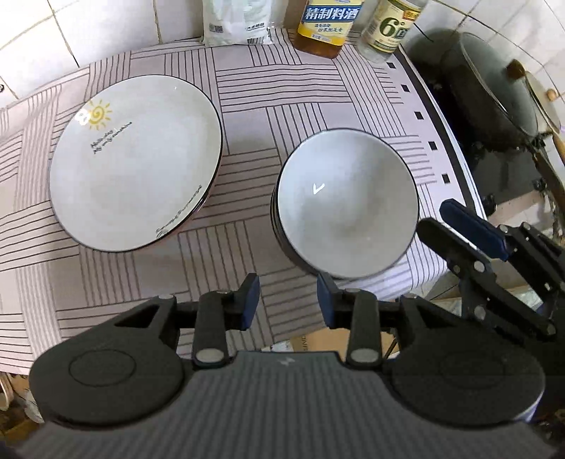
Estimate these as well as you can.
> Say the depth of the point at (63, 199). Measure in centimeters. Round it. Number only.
20
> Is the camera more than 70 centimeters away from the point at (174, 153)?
No
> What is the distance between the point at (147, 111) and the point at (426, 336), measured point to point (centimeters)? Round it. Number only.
33
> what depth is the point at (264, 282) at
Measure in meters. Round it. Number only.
0.27
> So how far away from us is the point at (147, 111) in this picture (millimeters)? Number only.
264
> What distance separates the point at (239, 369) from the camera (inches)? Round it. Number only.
2
